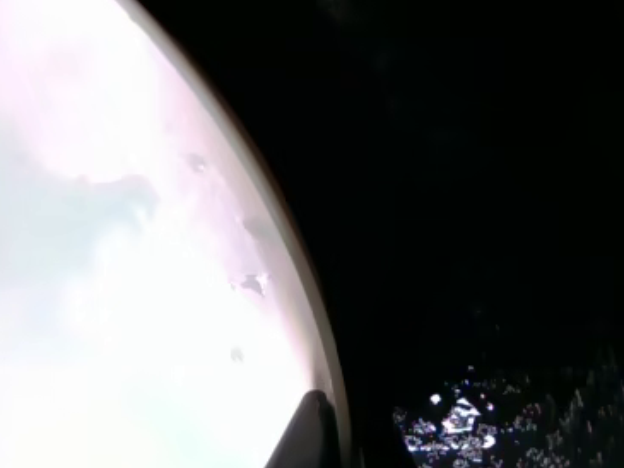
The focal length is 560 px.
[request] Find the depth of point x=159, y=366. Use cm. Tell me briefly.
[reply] Looking through the camera, point x=159, y=366 is about 10.2 centimeters away.
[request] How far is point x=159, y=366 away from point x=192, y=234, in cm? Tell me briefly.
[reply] As the crow flies, point x=159, y=366 to point x=192, y=234 is 2.8 centimeters.
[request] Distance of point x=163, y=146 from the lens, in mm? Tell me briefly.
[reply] Along the camera's viewing axis, point x=163, y=146 is 86 millimeters out.
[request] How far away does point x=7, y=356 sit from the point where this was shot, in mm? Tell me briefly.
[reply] From the lens, point x=7, y=356 is about 110 millimeters away.
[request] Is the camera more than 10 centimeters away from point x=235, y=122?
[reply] no
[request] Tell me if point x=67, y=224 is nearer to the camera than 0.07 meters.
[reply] no
